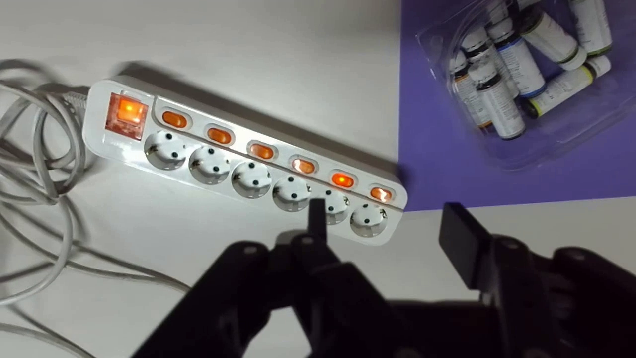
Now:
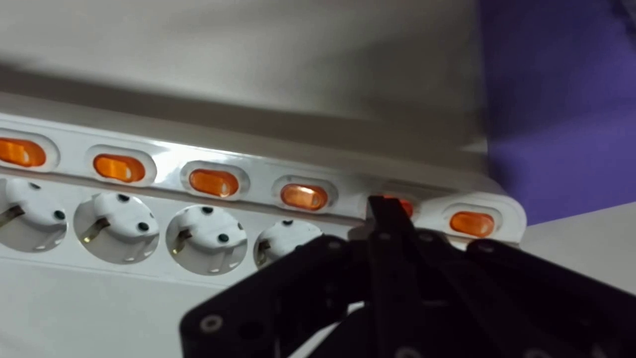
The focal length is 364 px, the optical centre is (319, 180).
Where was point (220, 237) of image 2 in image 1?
[254, 182]
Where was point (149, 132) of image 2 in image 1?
[236, 122]
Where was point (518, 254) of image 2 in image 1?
on the gripper
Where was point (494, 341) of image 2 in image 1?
on the gripper
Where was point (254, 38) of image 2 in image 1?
[292, 86]
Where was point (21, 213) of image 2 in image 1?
[156, 150]
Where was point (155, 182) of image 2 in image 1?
[234, 146]
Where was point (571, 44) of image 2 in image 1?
[441, 118]
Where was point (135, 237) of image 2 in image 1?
[211, 174]
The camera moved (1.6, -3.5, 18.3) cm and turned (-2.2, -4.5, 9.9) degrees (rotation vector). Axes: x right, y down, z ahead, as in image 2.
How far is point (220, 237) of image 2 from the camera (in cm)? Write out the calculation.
Same point in image 1: (254, 182)
Lens distortion: small
With the camera's turn undone = (254, 182) rotated by (2.2, 4.5, -9.9) degrees = (283, 177)
Shift in x = 283 - 220 = 63 px
Pixels from centre = 283 - 319 = -36 px
Depth = (focal length * move right - pixels from centre * move ahead) / shift = (364 * 1.6 - (-36) * 18.3) / 63 = (582.4 - (-658.8)) / 63 = 1241.2 / 63 = 19.7 cm
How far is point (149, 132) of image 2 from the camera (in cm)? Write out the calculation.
Same point in image 1: (236, 122)
Lens distortion: small
With the camera's turn undone = (236, 122) rotated by (2.2, 4.5, -9.9) degrees = (255, 121)
Shift in x = 255 - 149 = 106 px
Pixels from centre = 255 - 319 = -64 px
Depth = (focal length * move right - pixels from centre * move ahead) / shift = (364 * 1.6 - (-64) * 18.3) / 106 = (582.4 - (-1171.2)) / 106 = 1753.6 / 106 = 16.5 cm
